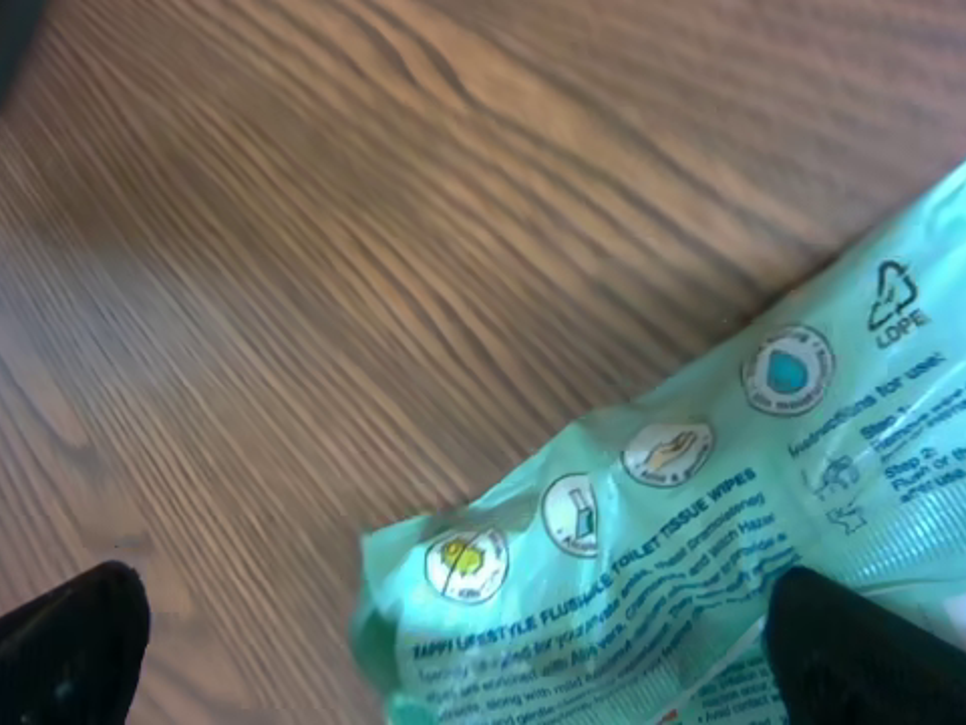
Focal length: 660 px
left-right and up-down from the gripper's centerline to the packet at pixel 948,482 ... right by 67 millimetres and up by 19 millimetres
depth to the packet at pixel 948,482 ... 88 millimetres
